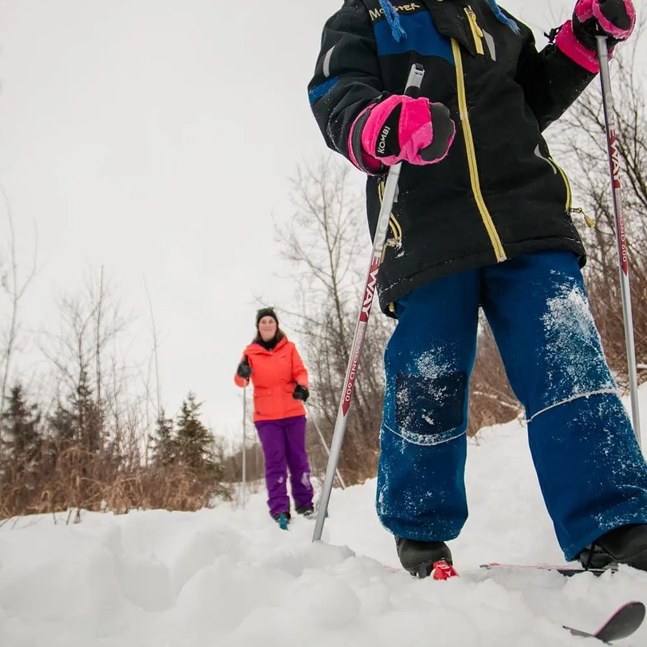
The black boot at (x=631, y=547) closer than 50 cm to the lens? No
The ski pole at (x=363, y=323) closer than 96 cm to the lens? No
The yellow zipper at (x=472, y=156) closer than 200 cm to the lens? Yes
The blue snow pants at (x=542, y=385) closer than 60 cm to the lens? No
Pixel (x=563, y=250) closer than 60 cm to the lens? No
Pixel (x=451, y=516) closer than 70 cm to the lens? No
